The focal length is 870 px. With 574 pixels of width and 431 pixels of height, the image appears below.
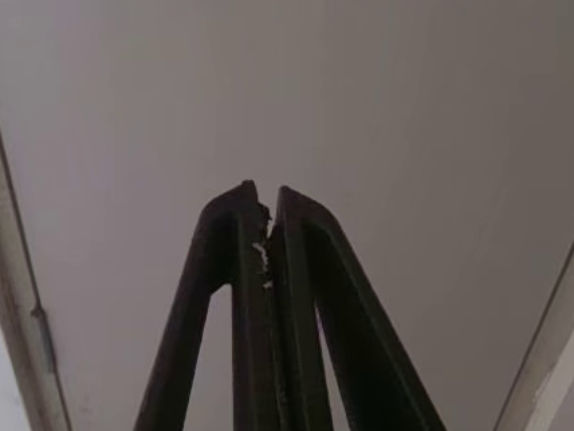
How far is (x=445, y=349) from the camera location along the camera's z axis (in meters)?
0.891

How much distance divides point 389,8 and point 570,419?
497mm

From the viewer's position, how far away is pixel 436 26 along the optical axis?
62.8 cm

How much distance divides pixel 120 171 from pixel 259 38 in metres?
0.175

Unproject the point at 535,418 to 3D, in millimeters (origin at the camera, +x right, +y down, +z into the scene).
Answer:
(259, 214, 952)

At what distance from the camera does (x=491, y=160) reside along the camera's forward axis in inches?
28.09

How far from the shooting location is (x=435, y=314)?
33.43 inches

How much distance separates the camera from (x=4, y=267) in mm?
808

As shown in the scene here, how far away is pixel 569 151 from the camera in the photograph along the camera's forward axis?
2.316 feet

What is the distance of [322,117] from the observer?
0.684 m

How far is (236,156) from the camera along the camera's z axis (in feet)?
2.336

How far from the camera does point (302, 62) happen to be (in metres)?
0.648

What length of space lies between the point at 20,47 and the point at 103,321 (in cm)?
32.7

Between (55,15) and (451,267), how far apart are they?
407 mm

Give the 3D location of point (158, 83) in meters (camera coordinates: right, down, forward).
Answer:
(-0.099, -0.100, 0.663)

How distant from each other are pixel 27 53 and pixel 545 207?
0.433 meters

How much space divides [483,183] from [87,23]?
0.337m

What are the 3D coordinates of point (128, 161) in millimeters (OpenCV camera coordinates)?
(-134, -45, 718)
